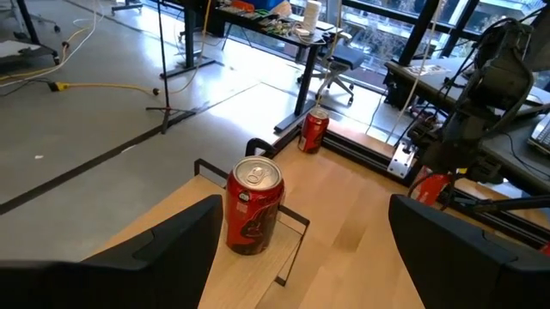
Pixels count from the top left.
> Find the depth of the red can at <253, 206>. Tell me briefly.
Looks like 0.30 m.
> Which has the larger depth value, pixel <320, 245> or pixel <26, 112>? Answer in a sentence.
My answer is pixel <26, 112>.
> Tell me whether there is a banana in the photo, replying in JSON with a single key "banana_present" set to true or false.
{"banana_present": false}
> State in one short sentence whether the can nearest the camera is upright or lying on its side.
The nearest can is standing upright.
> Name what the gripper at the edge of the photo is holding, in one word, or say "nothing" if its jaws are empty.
Nothing
